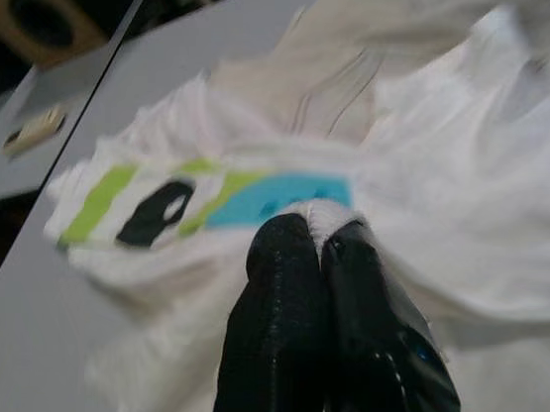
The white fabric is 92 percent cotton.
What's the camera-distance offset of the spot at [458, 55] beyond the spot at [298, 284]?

The spot at [458, 55] is 8 inches farther back.

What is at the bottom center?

It is a black gripper with its fingers close together.

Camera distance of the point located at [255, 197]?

Estimated at 10 inches.

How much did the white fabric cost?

Can't tell from the photo

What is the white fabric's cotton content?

The white fabric is 92 percent cotton.

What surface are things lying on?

A light grey tabletop

